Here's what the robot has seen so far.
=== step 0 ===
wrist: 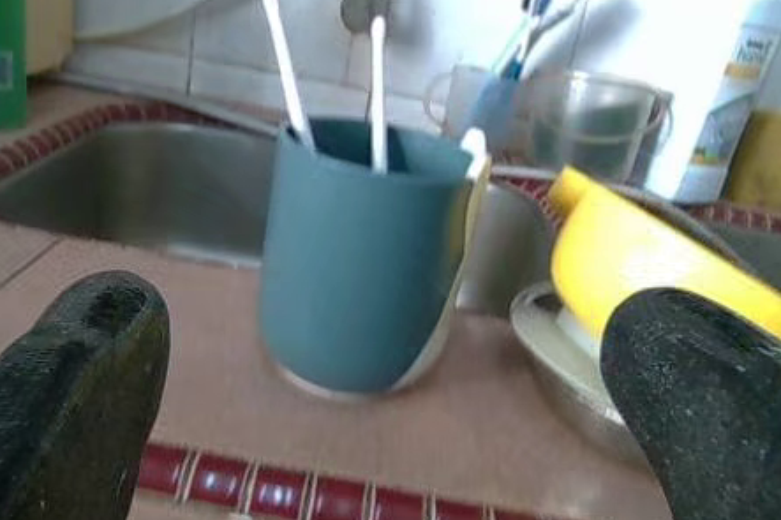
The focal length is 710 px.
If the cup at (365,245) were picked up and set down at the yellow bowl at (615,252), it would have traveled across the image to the right.
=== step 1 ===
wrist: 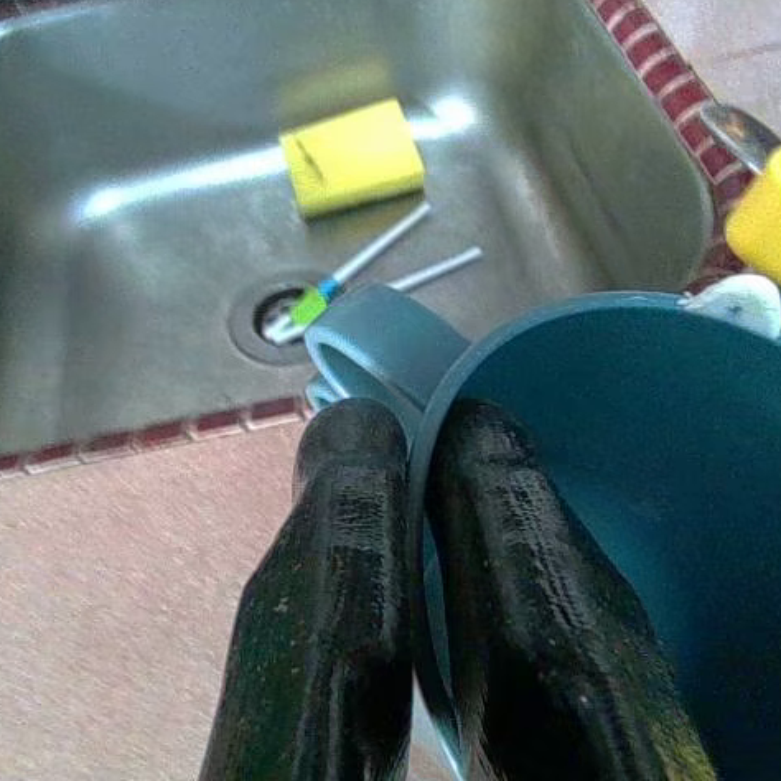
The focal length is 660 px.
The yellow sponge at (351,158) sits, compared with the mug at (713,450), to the left in the photo.
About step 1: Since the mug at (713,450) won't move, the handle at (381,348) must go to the right in the image to meet it.
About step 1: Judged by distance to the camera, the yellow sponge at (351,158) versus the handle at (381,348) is farther.
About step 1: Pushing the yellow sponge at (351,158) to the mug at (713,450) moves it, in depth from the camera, closer
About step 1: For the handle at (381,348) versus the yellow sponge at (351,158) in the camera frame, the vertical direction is down.
